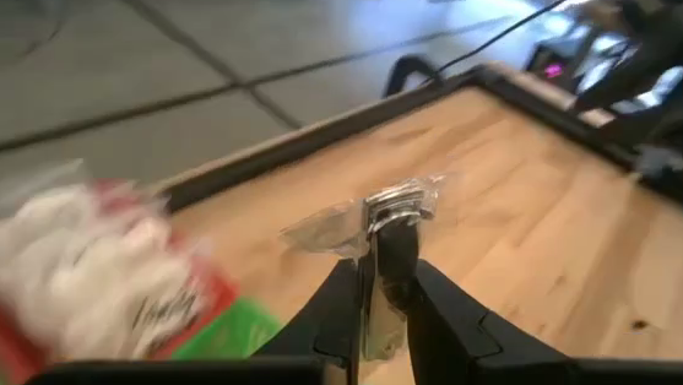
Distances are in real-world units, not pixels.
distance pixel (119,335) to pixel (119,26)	286 centimetres.
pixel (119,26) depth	253 centimetres.
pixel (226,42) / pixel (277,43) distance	35 centimetres.
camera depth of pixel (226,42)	265 centimetres.
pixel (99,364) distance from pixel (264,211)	37 centimetres.
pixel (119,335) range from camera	22 centimetres.
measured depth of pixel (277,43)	279 centimetres.
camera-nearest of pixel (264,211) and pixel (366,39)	Pixel (264,211).
